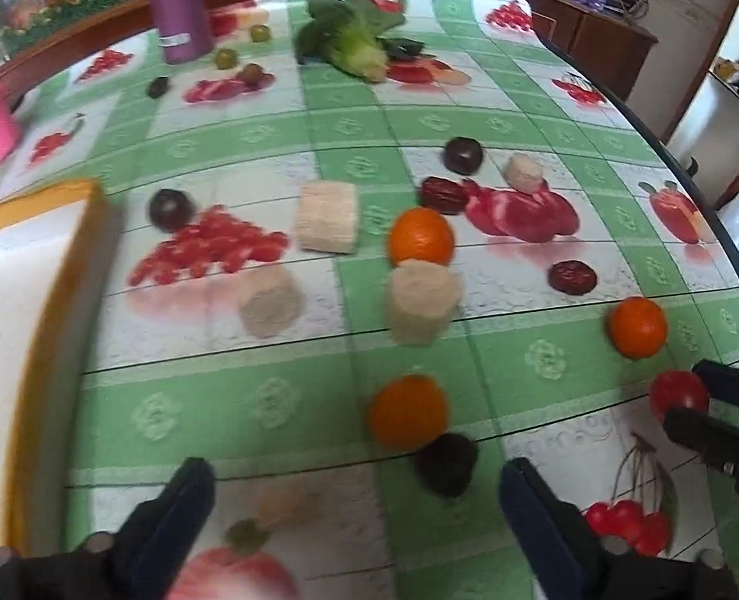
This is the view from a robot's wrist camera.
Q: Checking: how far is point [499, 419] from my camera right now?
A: I'd estimate 0.166 meters.
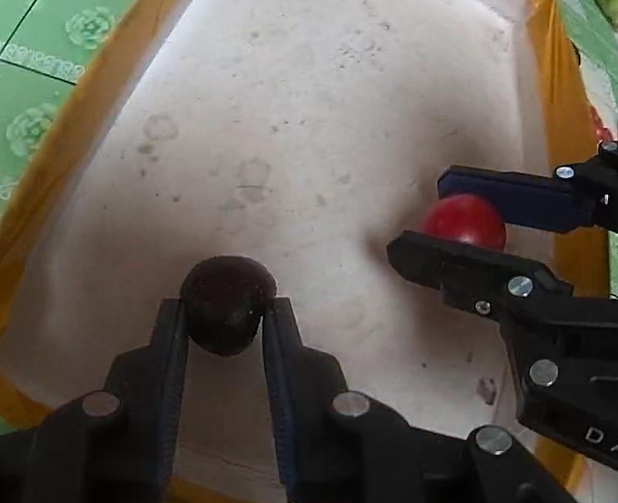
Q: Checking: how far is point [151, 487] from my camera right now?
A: I'd estimate 0.068 meters.
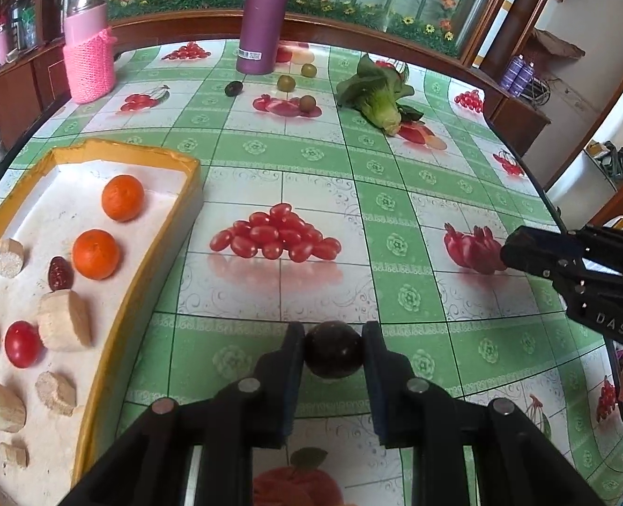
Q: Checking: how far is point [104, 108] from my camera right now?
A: I'd estimate 0.276 meters.
